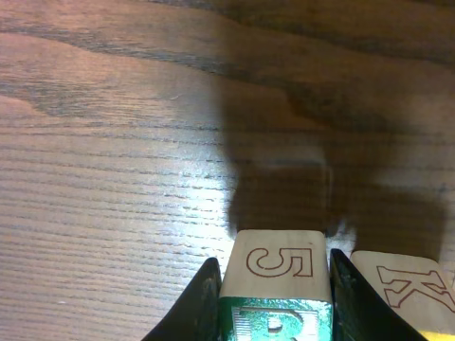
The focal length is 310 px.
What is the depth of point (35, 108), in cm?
9.7
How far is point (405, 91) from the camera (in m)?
0.084
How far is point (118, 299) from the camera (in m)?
0.128
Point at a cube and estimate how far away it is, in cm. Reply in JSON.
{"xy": [274, 296], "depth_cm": 7.7}
